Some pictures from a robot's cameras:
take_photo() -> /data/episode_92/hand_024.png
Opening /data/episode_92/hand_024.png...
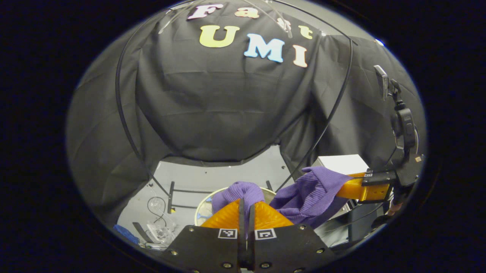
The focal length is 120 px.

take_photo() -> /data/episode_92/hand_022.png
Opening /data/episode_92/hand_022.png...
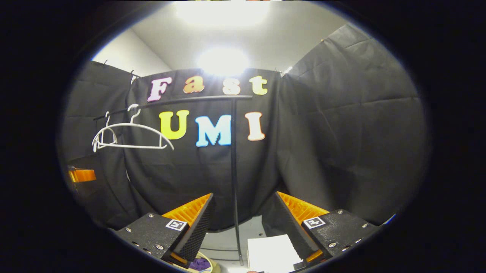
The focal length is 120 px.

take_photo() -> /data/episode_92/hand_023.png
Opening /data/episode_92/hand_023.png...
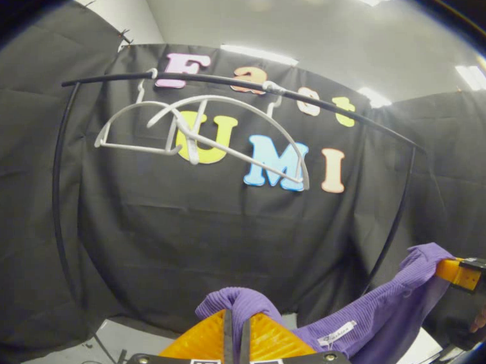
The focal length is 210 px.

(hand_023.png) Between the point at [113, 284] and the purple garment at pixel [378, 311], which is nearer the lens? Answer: Comparing the purple garment at pixel [378, 311] with the point at [113, 284], the nearer to the camera is the purple garment at pixel [378, 311].
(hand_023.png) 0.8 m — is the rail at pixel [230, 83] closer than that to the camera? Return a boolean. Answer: True
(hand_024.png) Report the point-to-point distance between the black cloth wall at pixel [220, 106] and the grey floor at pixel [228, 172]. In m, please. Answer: The grey floor at pixel [228, 172] lies at a distance from the black cloth wall at pixel [220, 106] of about 0.848 m.
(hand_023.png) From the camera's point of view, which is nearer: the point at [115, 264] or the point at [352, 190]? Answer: Of the point at [115, 264] and the point at [352, 190], nearest the camera position is the point at [115, 264].
